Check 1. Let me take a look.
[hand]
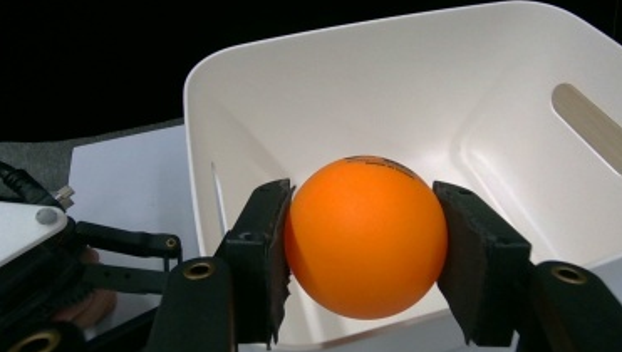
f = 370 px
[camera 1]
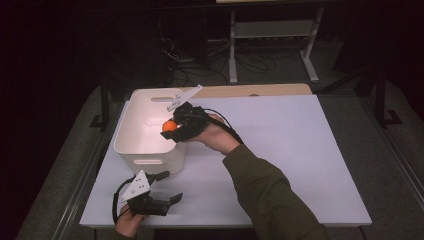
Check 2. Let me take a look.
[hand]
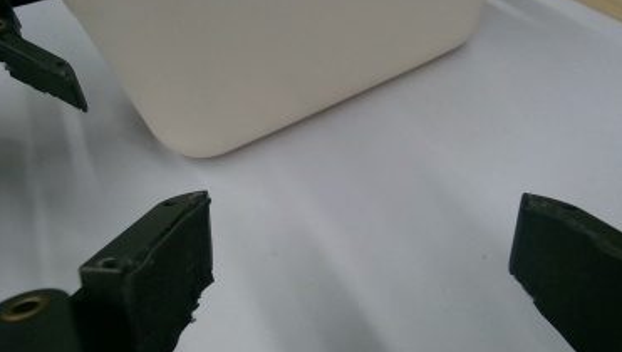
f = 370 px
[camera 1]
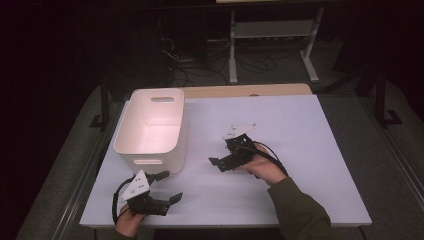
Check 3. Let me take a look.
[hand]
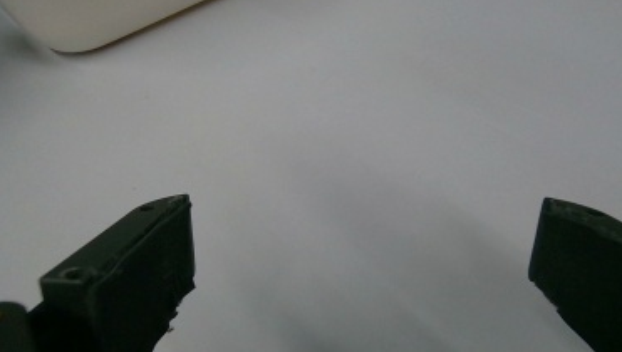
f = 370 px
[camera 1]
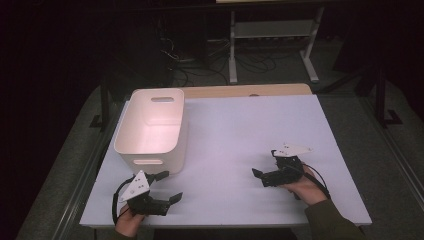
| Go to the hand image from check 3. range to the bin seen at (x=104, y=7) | 0.251 meters |
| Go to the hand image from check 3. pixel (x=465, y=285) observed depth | 0.134 meters |
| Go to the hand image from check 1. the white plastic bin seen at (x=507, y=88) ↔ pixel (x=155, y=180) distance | 0.320 meters |
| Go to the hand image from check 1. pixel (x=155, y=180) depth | 0.347 meters |
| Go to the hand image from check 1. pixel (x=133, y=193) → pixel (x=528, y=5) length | 0.353 meters |
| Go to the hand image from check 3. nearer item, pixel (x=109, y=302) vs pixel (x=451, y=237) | Pixel (x=109, y=302) |
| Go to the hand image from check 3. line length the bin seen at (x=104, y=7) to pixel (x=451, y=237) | 0.262 meters |
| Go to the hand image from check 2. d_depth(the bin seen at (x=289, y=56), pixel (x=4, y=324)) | 0.140 meters |
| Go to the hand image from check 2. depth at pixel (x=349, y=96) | 0.240 meters |
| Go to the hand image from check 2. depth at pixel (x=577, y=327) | 0.072 meters |
